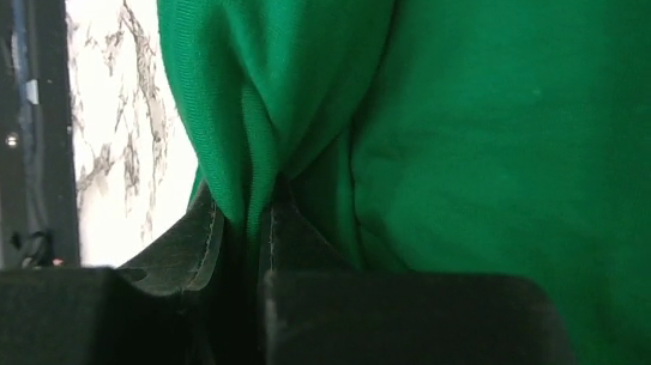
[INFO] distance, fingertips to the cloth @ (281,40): 6.2 cm
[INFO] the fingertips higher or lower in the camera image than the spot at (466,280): higher
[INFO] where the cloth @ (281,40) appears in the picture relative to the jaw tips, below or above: above
